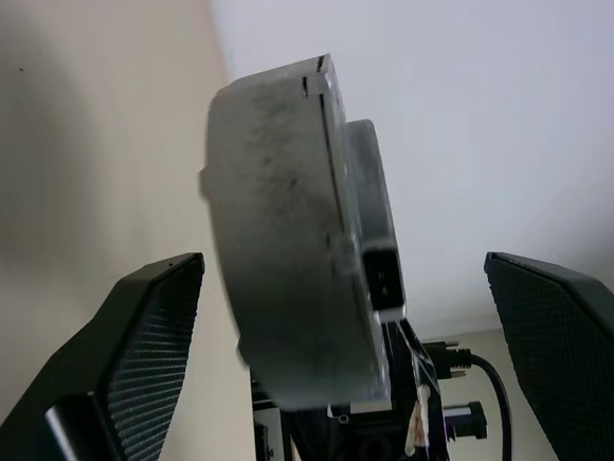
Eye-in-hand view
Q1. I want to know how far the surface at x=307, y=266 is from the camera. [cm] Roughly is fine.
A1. Around 7 centimeters

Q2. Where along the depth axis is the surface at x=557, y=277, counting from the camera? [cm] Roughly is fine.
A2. Around 8 centimeters

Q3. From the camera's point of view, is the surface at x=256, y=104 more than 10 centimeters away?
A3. Nope

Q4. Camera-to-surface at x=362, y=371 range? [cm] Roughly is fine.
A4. Around 8 centimeters

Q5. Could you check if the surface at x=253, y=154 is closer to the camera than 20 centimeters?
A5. Yep

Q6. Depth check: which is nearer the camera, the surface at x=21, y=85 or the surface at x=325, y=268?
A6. The surface at x=325, y=268

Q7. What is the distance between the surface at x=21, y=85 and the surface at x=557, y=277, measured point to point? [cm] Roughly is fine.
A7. Around 20 centimeters

